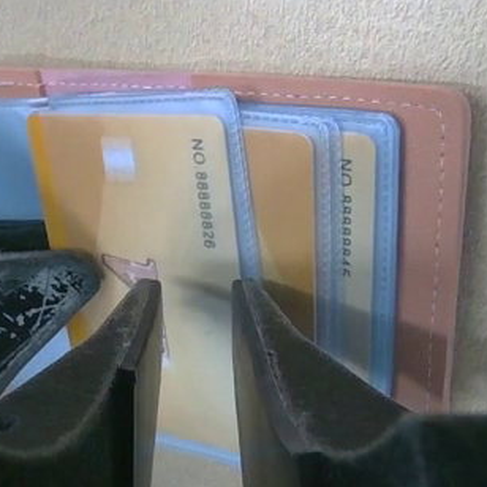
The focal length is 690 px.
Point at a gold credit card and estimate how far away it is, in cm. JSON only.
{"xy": [282, 173], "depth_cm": 13.7}
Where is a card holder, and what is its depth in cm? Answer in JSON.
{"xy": [430, 109], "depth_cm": 12.3}
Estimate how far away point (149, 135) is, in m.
0.149
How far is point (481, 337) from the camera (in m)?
0.137
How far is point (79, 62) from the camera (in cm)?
16.5
